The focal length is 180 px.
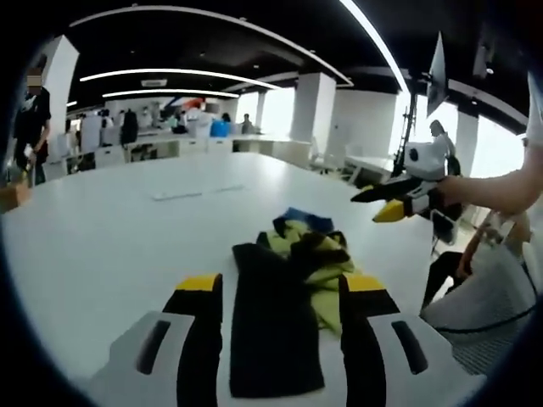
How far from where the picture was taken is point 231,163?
876mm

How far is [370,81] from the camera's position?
355.5 centimetres

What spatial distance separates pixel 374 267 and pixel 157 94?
6.594 metres

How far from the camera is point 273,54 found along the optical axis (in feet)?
10.013

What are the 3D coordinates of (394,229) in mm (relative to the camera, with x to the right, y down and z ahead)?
(318, 81, 424)

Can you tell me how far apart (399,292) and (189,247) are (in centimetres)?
36.4

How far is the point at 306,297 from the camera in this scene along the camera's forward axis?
0.686ft

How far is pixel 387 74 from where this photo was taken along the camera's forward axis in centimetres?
279.4

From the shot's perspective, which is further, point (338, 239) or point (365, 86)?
point (365, 86)

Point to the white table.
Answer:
[101, 247]

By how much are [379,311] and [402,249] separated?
366mm

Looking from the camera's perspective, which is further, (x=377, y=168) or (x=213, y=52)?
(x=213, y=52)

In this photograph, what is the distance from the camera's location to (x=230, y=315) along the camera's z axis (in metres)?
0.175

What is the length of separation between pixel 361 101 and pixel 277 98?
8.639 feet

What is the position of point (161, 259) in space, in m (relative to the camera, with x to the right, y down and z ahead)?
(-0.190, 0.095, 0.234)

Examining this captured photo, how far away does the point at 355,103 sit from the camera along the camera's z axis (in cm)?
403.2

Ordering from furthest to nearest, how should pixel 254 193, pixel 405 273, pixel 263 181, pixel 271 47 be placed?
pixel 271 47, pixel 263 181, pixel 254 193, pixel 405 273

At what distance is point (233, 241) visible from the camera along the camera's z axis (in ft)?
1.028

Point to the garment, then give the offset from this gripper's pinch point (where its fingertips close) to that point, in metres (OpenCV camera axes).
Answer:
(310, 247), offset (0.043, 0.012, 0.108)
